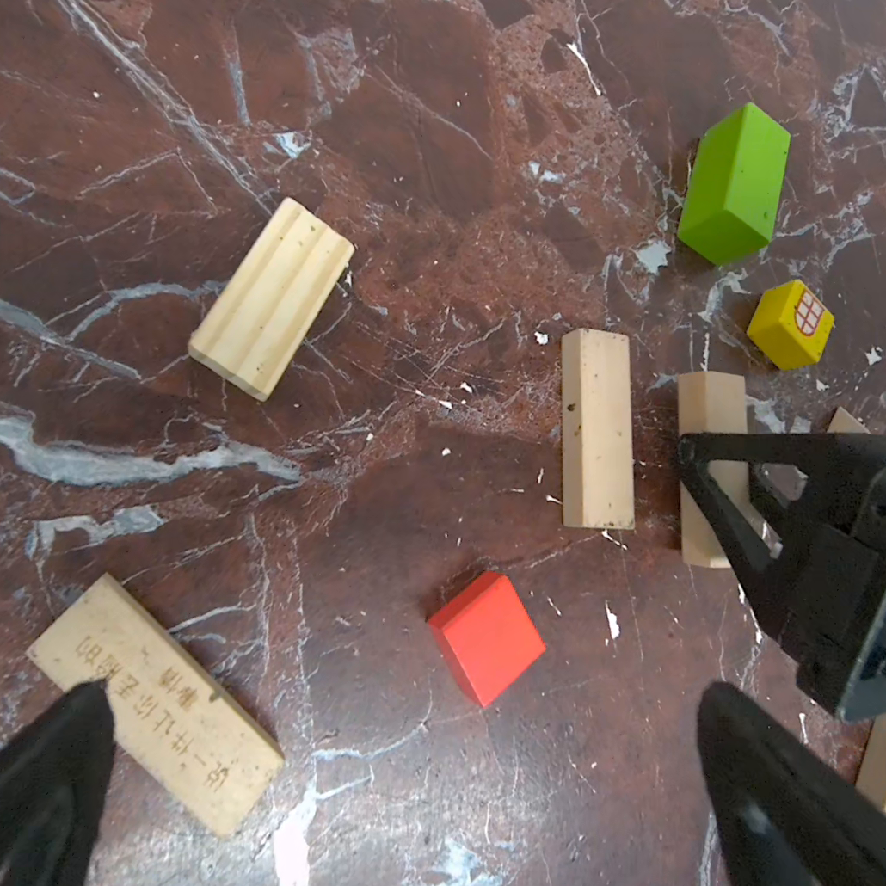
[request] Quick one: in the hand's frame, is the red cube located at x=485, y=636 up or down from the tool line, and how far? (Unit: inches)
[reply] For the arm to point straight at the red cube located at x=485, y=636, its up/down shift in the end effector's frame is 2.9in down.
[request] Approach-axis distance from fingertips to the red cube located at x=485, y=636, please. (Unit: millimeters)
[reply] In the gripper's forward direction, the gap from the tips to the red cube located at x=485, y=636 measures 82mm.
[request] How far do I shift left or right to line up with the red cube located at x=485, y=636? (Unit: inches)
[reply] Seen from the wrist camera, the red cube located at x=485, y=636 is offset from the fingertips by 1.1in right.
